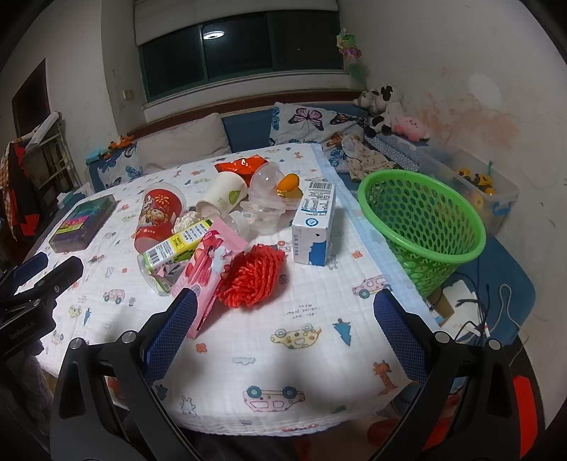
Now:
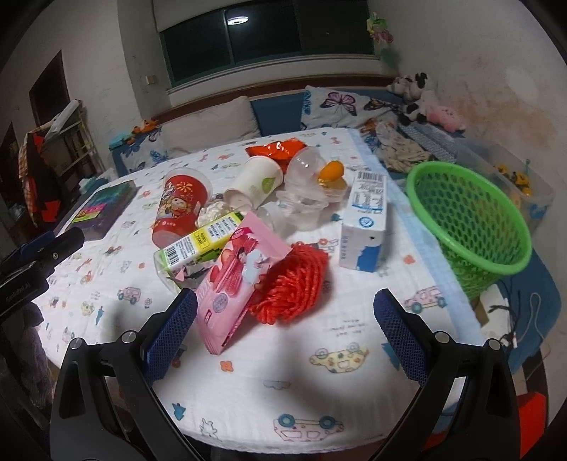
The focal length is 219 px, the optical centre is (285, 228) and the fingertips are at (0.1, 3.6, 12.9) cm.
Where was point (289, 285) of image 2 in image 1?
[249, 274]
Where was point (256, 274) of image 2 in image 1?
[221, 265]
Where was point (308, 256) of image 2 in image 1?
[265, 252]
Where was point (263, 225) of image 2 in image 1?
[228, 228]
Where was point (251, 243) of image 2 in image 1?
[218, 241]
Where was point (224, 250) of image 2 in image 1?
[196, 249]
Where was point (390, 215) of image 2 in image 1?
[341, 218]
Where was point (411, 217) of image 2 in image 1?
[361, 219]
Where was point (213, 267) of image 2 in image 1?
[188, 264]
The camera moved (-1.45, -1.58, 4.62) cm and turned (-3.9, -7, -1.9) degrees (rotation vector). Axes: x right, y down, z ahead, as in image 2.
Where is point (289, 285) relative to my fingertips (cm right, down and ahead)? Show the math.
Match in image 1: (249, 274)
Lens distortion: small
Without the rotation = (249, 274) rotated by (3.9, 7, 1.9) degrees = (275, 257)
Parallax in y = 257 - 285 = -28 px
Pixels from centre = 257 - 228 = 29 px
Depth = (focal length * move down - pixels from centre * move ahead) / parallax = (219 * (-1.58) - 29 * 4.62) / (-28) = (-346.02 - 133.98) / (-28) = -480 / (-28) = 17.1 cm
Right of the camera = (x - centre x) * depth / focal length = (289 - 285) * 17.1 / 219 = 0.3 cm
Down from the camera = (y - centre y) * depth / focal length = (285 - 228) * 17.1 / 219 = 4.5 cm
From the fingertips = (right, down, depth) - fingertips = (0.3, 4.5, 17.1) - (0.1, 3.6, 12.9) = (0.2, 0.9, 4.2) cm
Would closing now pinch that exact spot? no
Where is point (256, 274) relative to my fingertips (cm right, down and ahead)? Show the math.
Match in image 1: (221, 265)
Lens distortion: small
Without the rotation = (221, 265) rotated by (3.9, 7, 1.9) degrees = (249, 247)
Parallax in y = 247 - 274 = -27 px
Pixels from centre = 247 - 228 = 19 px
Depth = (focal length * move down - pixels from centre * move ahead) / parallax = (219 * (-1.58) - 19 * 4.62) / (-27) = (-346.02 - 87.78) / (-27) = -433.8 / (-27) = 16.1 cm
Right of the camera = (x - centre x) * depth / focal length = (256 - 285) * 16.1 / 219 = -2.1 cm
Down from the camera = (y - centre y) * depth / focal length = (274 - 228) * 16.1 / 219 = 3.4 cm
From the fingertips = (right, down, depth) - fingertips = (-2.1, 3.4, 16.1) - (0.1, 3.6, 12.9) = (-2.2, -0.2, 3.2) cm
Would closing now pinch that exact spot? no
